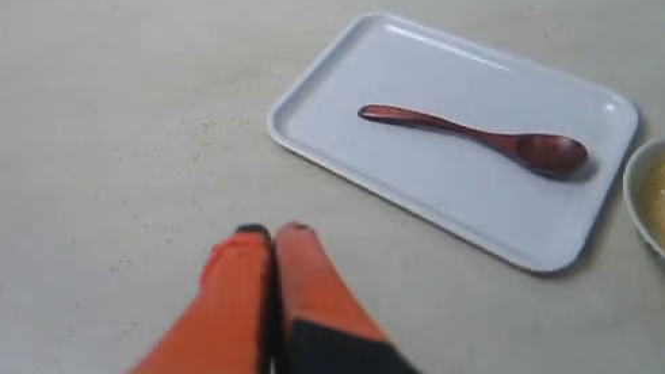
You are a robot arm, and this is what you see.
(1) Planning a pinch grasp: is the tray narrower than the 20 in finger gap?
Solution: Yes.
